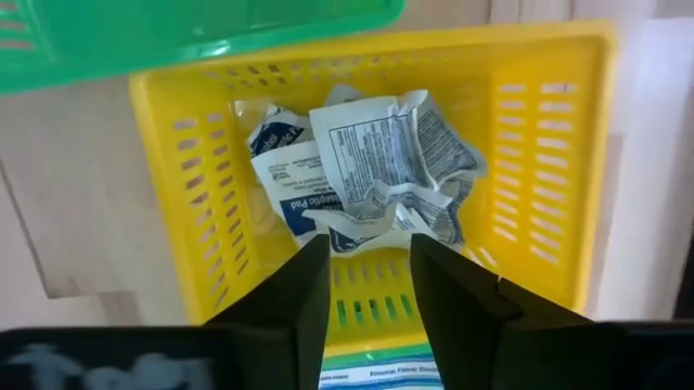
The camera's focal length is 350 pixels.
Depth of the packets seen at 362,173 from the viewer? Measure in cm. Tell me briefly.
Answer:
The distance between the lens and the packets seen at 362,173 is 15.3 centimetres.
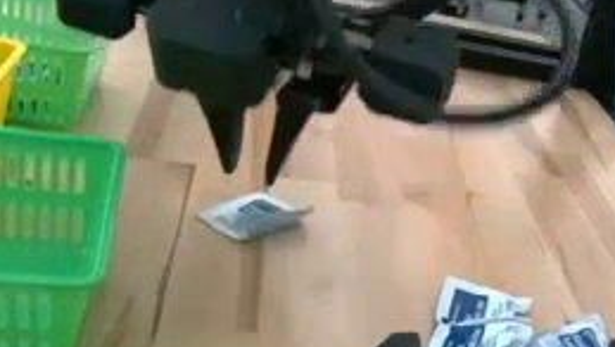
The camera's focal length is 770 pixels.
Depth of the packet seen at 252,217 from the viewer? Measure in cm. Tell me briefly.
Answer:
The distance between the lens and the packet seen at 252,217 is 46.4 centimetres.
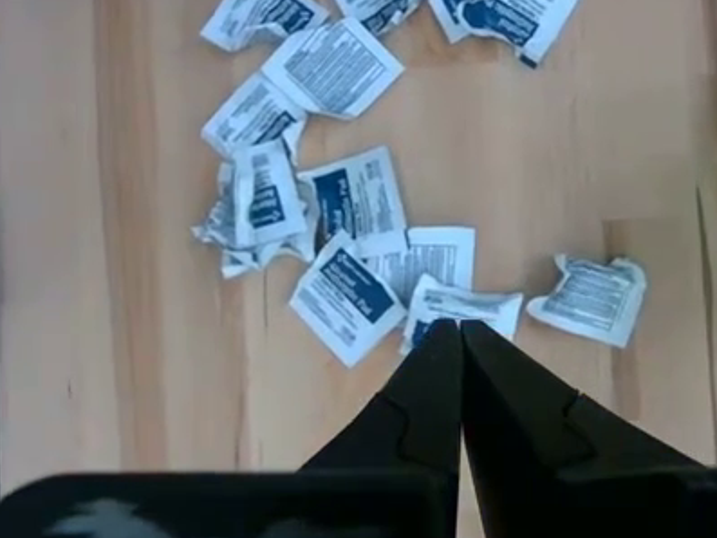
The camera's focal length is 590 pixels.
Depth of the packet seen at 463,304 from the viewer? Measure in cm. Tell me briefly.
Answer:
The distance between the lens and the packet seen at 463,304 is 27.8 centimetres.
